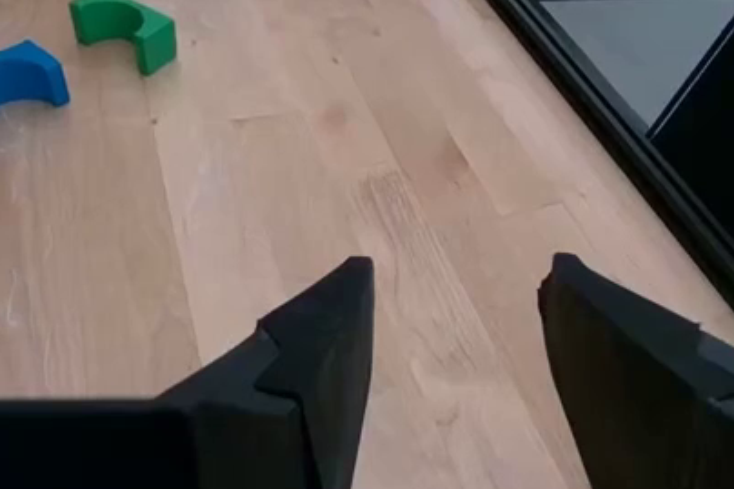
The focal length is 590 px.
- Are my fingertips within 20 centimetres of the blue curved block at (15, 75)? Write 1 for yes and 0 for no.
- 0
